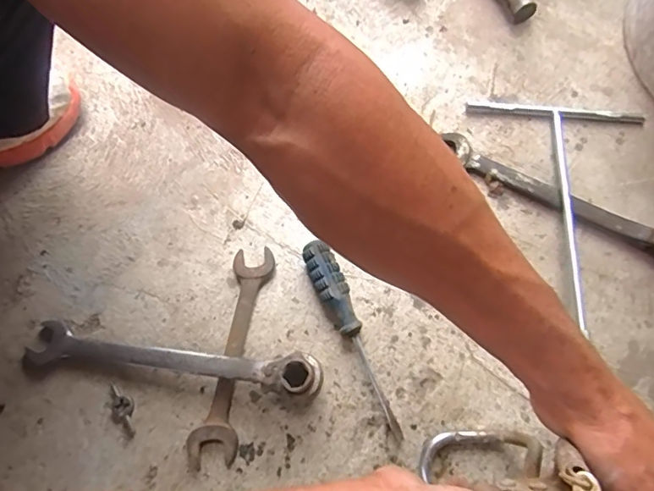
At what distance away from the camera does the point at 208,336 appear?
0.463m

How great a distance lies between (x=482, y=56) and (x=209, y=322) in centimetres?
41.4

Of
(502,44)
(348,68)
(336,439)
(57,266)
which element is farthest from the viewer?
(502,44)

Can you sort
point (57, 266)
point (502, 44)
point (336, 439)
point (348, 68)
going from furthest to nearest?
1. point (502, 44)
2. point (57, 266)
3. point (336, 439)
4. point (348, 68)

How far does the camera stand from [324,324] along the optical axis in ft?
1.523

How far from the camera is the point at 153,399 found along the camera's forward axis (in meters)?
0.447

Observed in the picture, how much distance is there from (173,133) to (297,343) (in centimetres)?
27.8

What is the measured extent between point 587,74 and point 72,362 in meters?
0.613

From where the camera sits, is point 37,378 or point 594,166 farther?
point 594,166

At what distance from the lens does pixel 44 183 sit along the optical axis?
0.540 metres

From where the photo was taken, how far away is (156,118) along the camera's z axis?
22.05 inches

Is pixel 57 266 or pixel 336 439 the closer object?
pixel 336 439

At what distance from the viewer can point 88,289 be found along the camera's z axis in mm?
489

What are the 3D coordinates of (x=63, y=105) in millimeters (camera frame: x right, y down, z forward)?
(-290, -154, 536)

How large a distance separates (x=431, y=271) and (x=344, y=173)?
7.6cm

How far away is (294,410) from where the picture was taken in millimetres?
441

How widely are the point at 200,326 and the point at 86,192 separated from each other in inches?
8.02

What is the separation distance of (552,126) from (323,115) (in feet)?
1.218

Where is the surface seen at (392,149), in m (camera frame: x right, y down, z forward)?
(0.033, -0.048, 0.243)

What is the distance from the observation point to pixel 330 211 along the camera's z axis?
0.261 metres

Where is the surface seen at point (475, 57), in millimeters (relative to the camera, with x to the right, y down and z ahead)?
(168, -212, 549)

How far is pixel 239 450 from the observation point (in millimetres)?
431

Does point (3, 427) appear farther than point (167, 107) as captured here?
No
